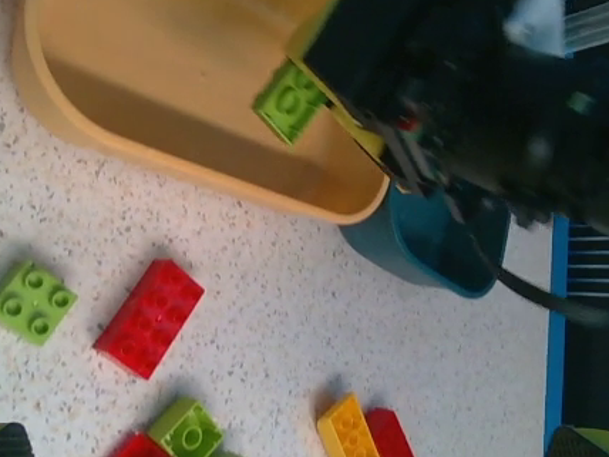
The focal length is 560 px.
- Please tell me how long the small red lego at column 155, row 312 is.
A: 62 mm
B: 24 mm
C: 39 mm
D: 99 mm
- A
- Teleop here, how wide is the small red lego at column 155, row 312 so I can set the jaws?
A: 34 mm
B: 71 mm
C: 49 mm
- A
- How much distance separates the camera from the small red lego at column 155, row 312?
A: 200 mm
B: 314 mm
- B
